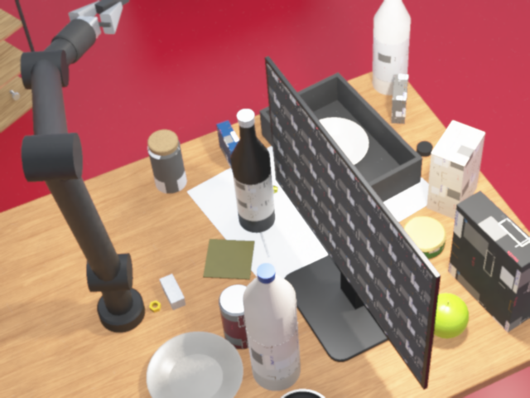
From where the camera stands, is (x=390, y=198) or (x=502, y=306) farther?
(x=390, y=198)

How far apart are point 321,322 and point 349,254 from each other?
0.621 feet

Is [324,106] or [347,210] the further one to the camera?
[324,106]

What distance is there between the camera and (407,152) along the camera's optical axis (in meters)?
2.121

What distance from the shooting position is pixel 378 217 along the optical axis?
161.1 cm

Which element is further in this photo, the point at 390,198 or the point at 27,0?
the point at 27,0

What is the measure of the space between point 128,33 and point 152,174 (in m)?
1.445

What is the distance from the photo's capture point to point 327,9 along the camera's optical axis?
355.8cm

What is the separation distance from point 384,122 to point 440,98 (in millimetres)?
1156

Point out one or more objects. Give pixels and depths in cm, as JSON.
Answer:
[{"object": "jar", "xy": [166, 162], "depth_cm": 209.0}, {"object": "bottle", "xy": [272, 329], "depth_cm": 171.1}]

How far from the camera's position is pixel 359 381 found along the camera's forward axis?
187.1 cm

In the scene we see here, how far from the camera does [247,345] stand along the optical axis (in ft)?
6.283

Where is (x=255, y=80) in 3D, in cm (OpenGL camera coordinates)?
(-3.1, 37.9, -336.4)

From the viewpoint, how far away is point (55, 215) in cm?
215.6

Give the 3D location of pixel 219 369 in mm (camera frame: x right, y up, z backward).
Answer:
(-83, -309, -1901)

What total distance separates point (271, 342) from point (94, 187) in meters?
0.641

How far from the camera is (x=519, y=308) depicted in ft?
6.131

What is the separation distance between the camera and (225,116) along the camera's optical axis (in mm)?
3272
